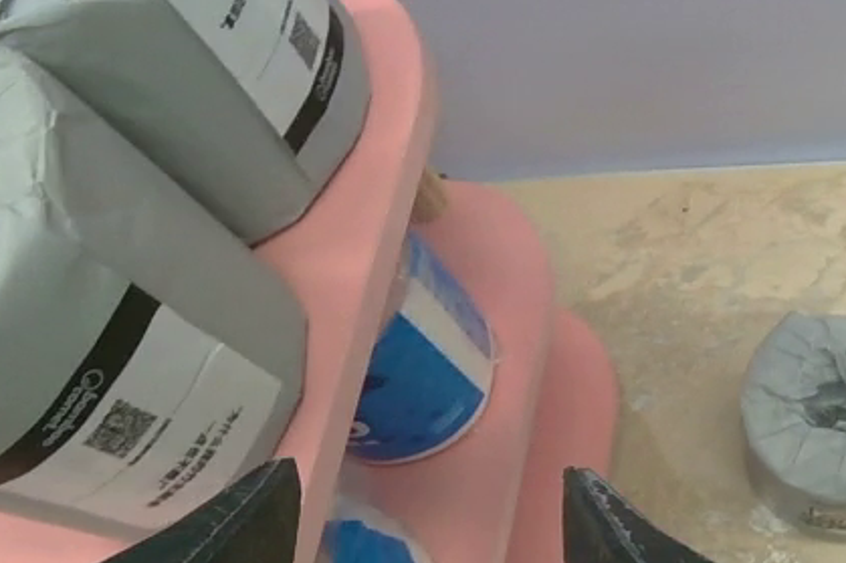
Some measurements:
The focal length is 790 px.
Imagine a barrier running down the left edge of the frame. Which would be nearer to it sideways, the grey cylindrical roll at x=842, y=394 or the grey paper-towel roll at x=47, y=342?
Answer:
the grey paper-towel roll
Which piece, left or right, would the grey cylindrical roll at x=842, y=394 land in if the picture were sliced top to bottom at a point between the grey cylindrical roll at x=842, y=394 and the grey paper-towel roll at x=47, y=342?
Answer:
right
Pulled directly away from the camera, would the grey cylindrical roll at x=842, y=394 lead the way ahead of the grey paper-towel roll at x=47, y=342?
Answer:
yes
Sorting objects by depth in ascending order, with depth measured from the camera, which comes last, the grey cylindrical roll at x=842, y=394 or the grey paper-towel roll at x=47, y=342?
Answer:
the grey cylindrical roll
